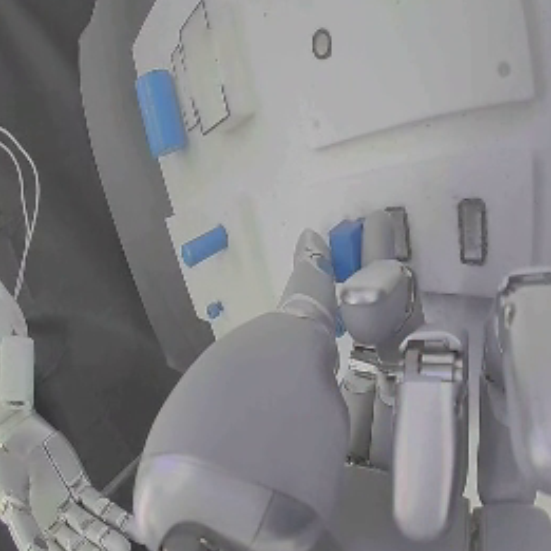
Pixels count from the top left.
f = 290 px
### Let me know the depth of the spot at (404, 47).
About 9.5 cm

### Determine the distance from the spot at (404, 47) to the spot at (169, 294).
About 43.3 cm

### Find the distance between the spot at (309, 89) and the spot at (98, 476).
About 133.8 cm

### What's the depth of the spot at (463, 5) in this frame?
About 7.3 cm

### The spot at (463, 5) from the spot at (326, 91), distance?
About 7.1 cm

### Identify whichever of the spot at (98, 476) and the spot at (169, 294) lies farther from the camera.
The spot at (98, 476)

### Next: depth of the spot at (167, 205) minus depth of the spot at (326, 91).
About 21.2 cm

